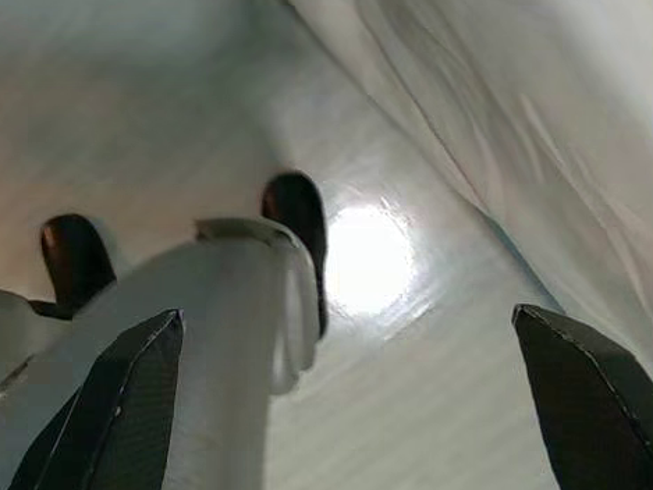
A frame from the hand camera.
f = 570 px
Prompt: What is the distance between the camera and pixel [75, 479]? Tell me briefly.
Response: Its depth is about 6.8 centimetres.

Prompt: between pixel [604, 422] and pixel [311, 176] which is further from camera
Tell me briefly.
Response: Pixel [311, 176] is farther.

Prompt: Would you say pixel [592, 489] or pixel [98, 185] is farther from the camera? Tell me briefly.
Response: Pixel [98, 185] is more distant.

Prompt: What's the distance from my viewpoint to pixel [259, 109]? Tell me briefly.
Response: Maybe 59.5 centimetres.

